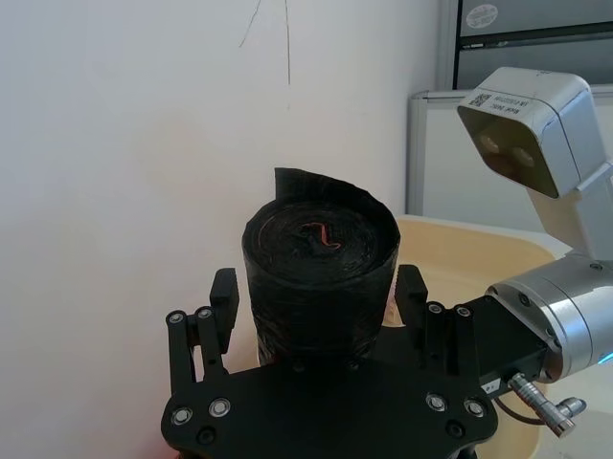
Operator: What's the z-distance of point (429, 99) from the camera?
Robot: About 862 mm from the camera.
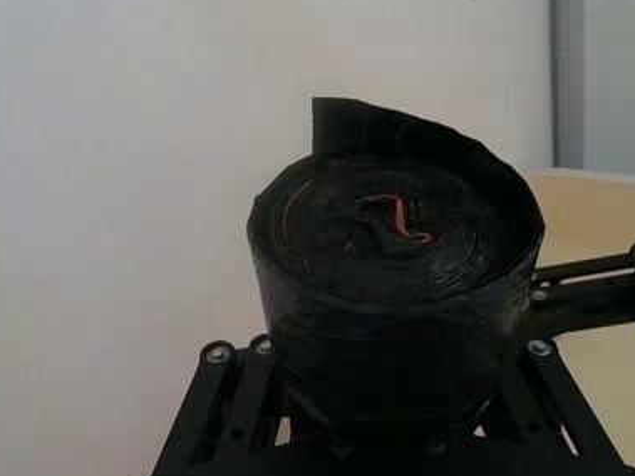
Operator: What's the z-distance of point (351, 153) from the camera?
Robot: About 131 mm from the camera.
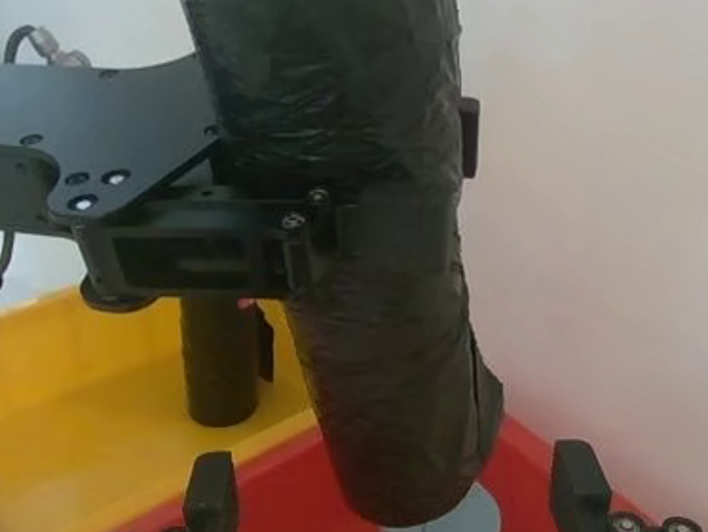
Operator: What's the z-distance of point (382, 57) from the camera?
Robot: About 133 mm from the camera.
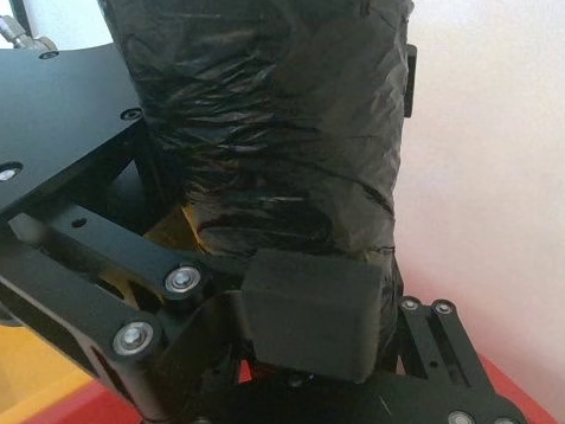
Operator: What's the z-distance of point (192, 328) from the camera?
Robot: About 87 mm from the camera.
